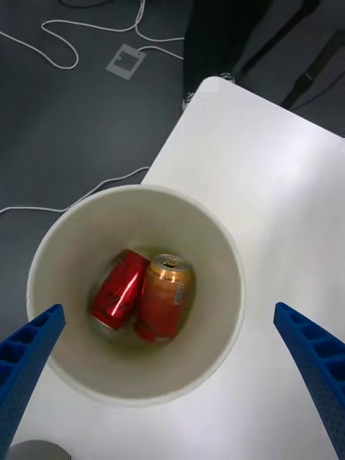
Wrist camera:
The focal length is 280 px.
The true width of the green bin is 8 inches.
The camera sees the can at a depth of 15 inches.
From the look of it, the green bin is 17 inches from the camera.
